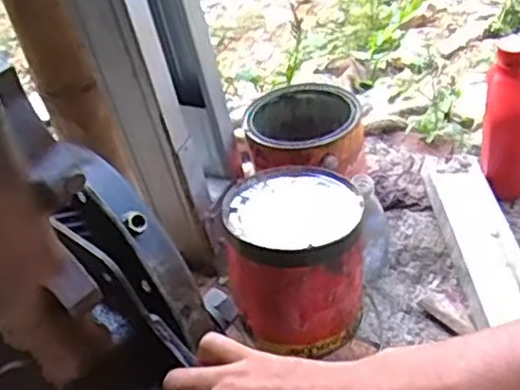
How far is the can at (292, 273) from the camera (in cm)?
79.6
